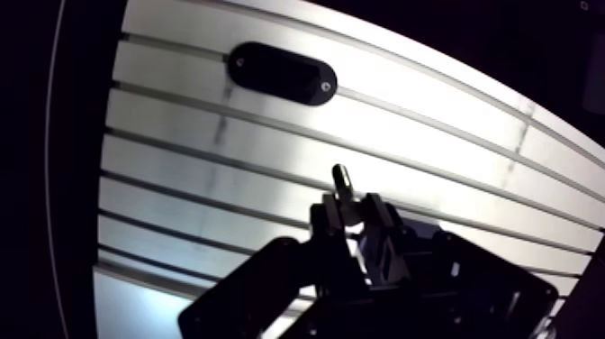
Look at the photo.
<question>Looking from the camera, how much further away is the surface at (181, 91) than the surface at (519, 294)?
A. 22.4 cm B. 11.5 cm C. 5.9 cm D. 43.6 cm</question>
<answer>A</answer>
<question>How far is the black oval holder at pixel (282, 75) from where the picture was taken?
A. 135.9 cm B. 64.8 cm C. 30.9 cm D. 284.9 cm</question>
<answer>C</answer>
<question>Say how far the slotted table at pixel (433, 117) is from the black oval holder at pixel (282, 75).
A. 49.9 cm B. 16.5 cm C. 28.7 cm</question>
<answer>B</answer>
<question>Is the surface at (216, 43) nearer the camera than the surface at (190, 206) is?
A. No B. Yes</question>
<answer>B</answer>
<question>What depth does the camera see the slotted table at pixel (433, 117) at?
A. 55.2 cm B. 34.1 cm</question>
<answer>B</answer>
